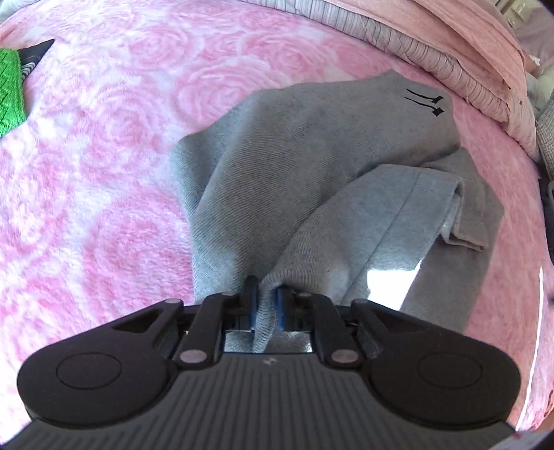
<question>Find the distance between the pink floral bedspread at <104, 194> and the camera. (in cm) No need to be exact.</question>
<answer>The camera is 18 centimeters from the pink floral bedspread at <104, 194>.</answer>
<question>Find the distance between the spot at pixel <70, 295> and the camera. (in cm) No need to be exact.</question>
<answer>The camera is 14 centimeters from the spot at pixel <70, 295>.</answer>
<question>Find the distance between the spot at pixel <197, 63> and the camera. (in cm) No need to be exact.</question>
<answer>The camera is 26 centimeters from the spot at pixel <197, 63>.</answer>
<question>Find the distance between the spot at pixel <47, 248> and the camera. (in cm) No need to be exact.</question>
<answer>The camera is 15 centimeters from the spot at pixel <47, 248>.</answer>
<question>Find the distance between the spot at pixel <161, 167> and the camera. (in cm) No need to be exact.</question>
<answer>The camera is 20 centimeters from the spot at pixel <161, 167>.</answer>
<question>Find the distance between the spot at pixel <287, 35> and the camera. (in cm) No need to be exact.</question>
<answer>The camera is 33 centimeters from the spot at pixel <287, 35>.</answer>
